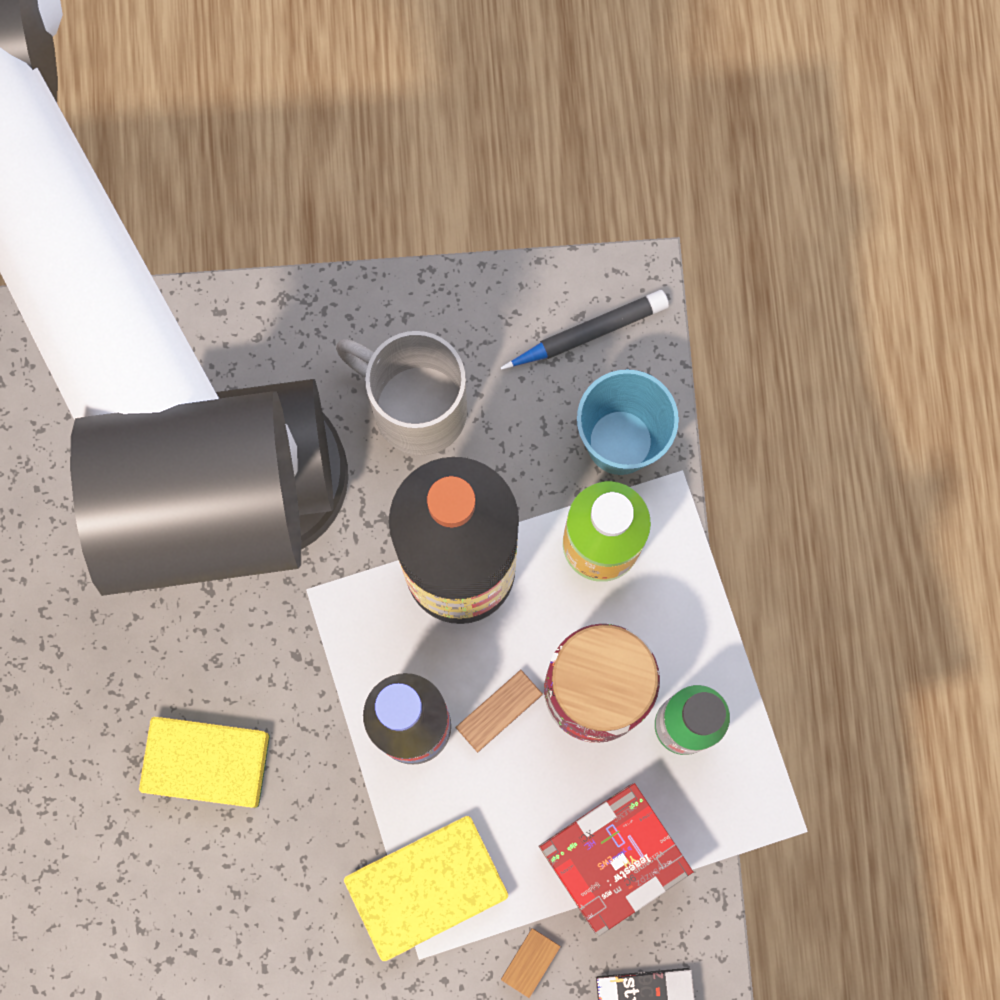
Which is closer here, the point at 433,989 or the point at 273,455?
the point at 273,455

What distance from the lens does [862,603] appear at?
2085mm

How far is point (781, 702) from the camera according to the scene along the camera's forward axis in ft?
6.78

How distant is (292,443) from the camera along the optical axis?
1.32m

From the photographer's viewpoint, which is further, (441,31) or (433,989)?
(441,31)

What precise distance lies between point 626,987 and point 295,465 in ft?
1.53

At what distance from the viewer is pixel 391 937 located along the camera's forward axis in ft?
4.57

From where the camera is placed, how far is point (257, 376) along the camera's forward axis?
150.0 cm

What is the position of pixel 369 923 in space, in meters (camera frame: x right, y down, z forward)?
(-0.099, 0.320, 1.393)

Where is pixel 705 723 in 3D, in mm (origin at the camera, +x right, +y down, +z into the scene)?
(145, 158, 1304)

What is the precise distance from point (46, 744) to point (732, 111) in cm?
117.4

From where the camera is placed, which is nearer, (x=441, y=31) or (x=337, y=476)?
(x=337, y=476)

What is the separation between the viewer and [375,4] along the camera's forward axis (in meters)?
2.21

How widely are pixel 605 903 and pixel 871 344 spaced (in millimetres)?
981

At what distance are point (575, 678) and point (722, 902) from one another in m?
0.24

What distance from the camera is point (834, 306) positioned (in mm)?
2147

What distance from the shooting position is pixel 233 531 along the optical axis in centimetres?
99.6
